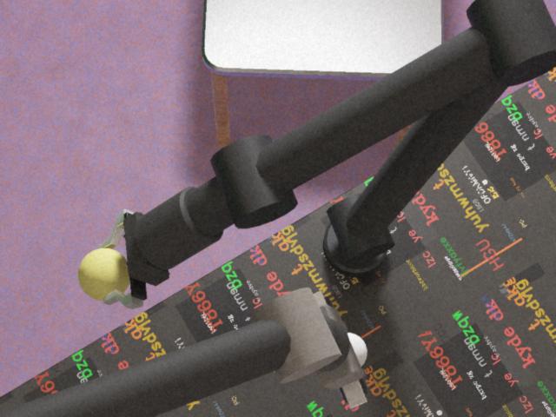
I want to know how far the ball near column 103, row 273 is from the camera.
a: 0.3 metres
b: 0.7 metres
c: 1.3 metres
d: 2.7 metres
c
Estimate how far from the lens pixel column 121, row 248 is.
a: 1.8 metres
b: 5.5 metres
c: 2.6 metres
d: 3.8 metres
c
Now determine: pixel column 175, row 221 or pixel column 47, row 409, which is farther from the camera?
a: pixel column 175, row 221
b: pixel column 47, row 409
a
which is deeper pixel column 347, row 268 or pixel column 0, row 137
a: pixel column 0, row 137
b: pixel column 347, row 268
a
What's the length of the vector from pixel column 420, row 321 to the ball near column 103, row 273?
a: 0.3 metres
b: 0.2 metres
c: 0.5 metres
c
